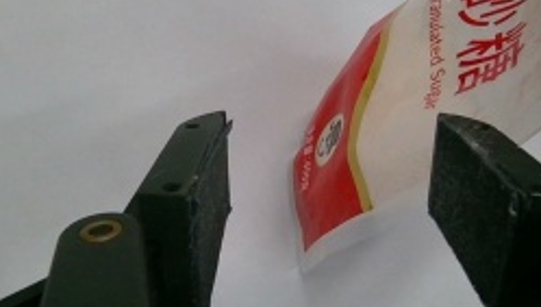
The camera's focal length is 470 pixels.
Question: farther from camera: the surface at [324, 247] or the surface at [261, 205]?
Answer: surface at [261, 205]

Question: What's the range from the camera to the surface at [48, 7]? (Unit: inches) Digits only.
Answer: 8.2

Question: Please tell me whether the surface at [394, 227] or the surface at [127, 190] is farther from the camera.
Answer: surface at [394, 227]

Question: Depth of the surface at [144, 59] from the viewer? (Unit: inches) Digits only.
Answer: 8.5

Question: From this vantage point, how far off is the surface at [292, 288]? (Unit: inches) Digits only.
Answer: 7.7

